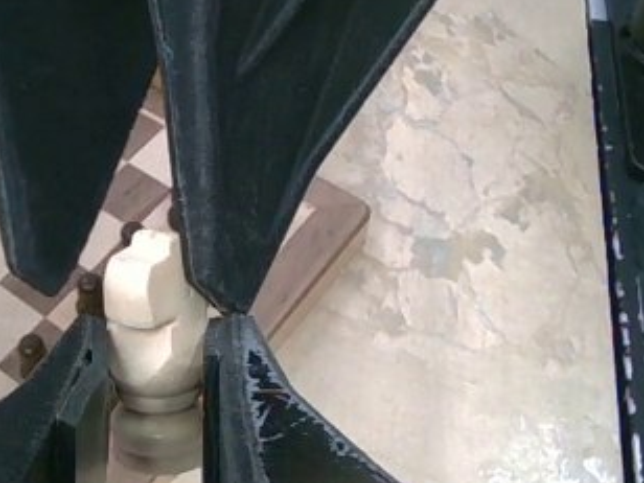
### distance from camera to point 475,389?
approx. 42.5 centimeters

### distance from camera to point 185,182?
approx. 13.2 centimeters

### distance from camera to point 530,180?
approx. 50.3 centimeters

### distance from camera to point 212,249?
approx. 13.4 centimeters

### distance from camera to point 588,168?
approx. 51.2 centimeters

